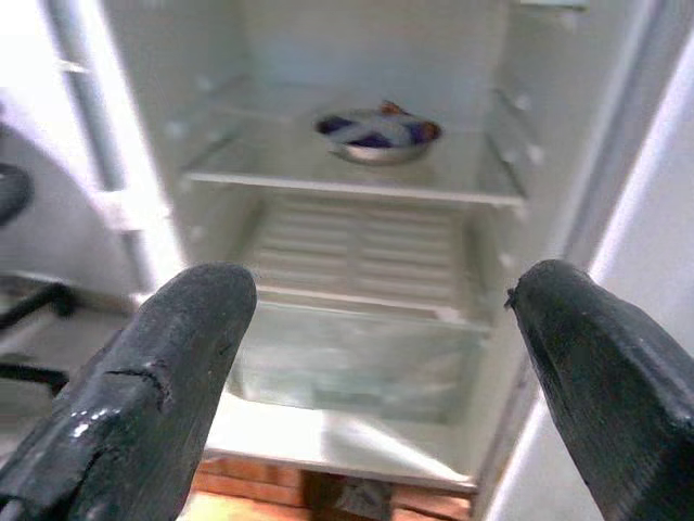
closest between point (356, 380) and point (601, 84): point (601, 84)
farther one between point (601, 453) and point (178, 213): point (178, 213)
closer: point (137, 398) or the metal bowl at (377, 131): point (137, 398)
point (176, 261) depth estimate (centimeters): 48.6
